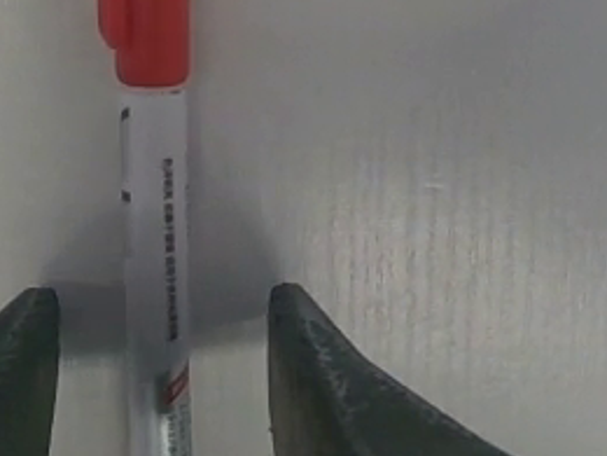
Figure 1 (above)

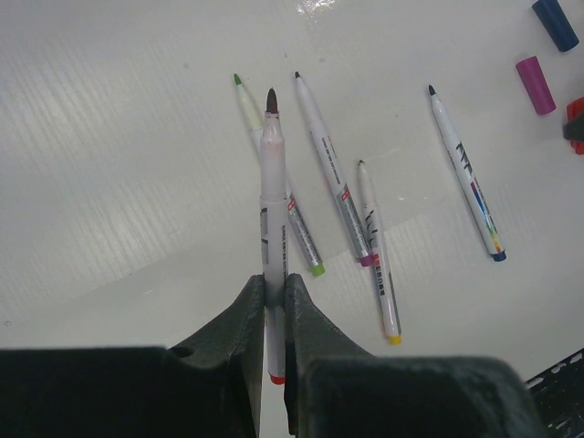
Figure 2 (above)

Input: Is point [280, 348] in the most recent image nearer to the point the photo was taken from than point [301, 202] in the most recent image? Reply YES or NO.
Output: YES
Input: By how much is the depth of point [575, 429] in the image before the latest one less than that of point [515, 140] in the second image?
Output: 8.0 cm
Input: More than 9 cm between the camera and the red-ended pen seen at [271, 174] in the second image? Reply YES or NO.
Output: YES
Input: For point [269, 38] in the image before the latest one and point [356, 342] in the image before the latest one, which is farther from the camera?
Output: Point [356, 342] in the image before the latest one
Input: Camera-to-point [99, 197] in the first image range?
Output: 14.3 cm
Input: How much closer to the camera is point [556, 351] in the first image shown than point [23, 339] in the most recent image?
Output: 4.2 cm
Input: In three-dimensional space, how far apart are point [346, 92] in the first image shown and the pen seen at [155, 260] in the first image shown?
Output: 4.0 cm
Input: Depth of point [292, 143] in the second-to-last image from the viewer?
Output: 14.5 cm
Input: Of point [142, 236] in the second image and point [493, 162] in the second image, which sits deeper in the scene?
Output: Point [493, 162] in the second image
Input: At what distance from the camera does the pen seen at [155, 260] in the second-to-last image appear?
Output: 14.4 cm
